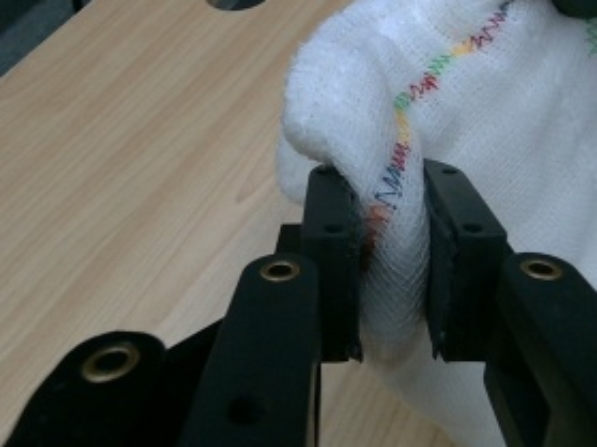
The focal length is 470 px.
(1) Can you estimate how far the point at [120, 52] is from the point at [591, 114] (cm)? A rough figure will do.
Solution: approx. 26 cm
(2) Guess how far the point at [345, 272] is from the lens. I need it in cm. A rough figure will do.
Solution: approx. 8 cm
(3) Tell me if the point at [114, 54] is beyond 20 cm from the camera. Answer yes or no.
Solution: yes
